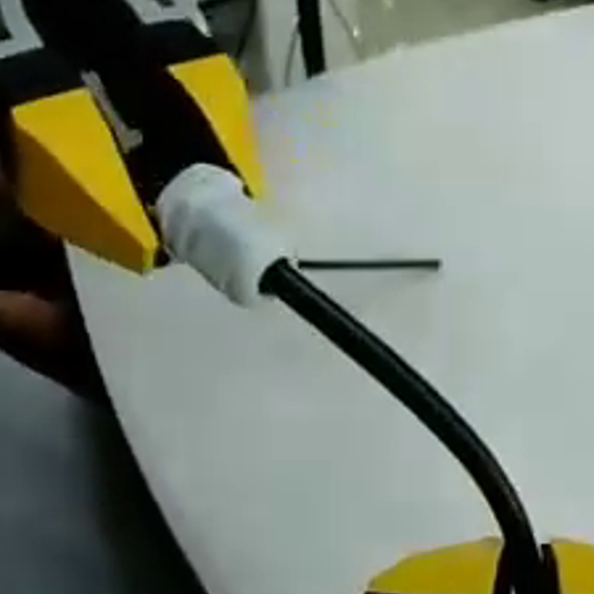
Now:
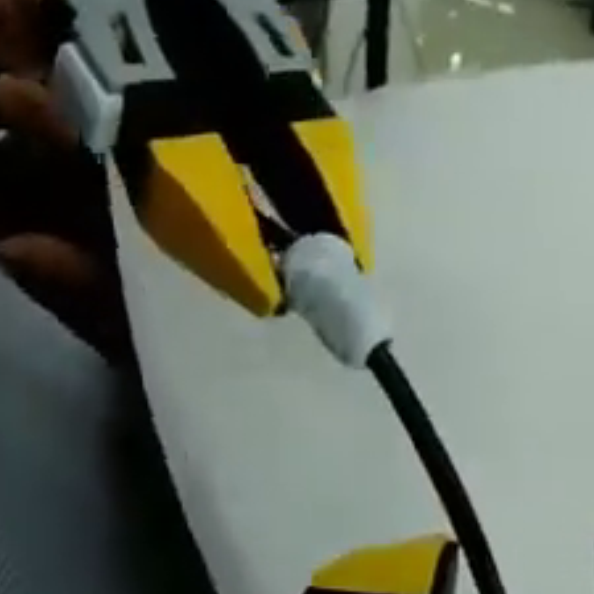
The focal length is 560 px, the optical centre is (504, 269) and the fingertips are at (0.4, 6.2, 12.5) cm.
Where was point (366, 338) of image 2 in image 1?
[254, 263]
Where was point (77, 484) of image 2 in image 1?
[69, 530]
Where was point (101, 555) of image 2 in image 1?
out of view
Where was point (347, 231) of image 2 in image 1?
[233, 163]
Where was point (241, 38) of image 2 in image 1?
out of view
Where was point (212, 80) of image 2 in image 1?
[82, 41]
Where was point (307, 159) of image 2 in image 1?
[186, 98]
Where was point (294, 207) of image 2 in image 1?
[171, 150]
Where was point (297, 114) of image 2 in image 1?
[174, 58]
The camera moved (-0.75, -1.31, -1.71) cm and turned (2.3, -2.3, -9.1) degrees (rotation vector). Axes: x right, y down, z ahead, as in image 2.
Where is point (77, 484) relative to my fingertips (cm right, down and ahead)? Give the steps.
Same point in image 1: (69, 530)
Lens distortion: too large to triangulate
Estimated depth: about 22.7 cm
Right of the camera: about -23.8 cm
Down from the camera: about 12.0 cm
Offset = (right, down, depth) - fingertips = (-23.8, 12.0, 22.7) - (0.4, 6.2, 12.5) = (-24.2, 5.8, 10.2) cm
Would closing now pinch that exact spot? no
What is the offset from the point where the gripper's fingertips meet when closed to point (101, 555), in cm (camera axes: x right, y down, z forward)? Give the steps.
Same point in image 1: out of view, so can't triangulate
Estimated depth: about 20.9 cm
Right of the camera: about -21.3 cm
Down from the camera: about 15.1 cm
Offset = (right, down, depth) - fingertips = (-21.3, 15.1, 20.9) - (0.4, 6.2, 12.5) = (-21.7, 8.9, 8.4) cm
Would closing now pinch that exact spot? no
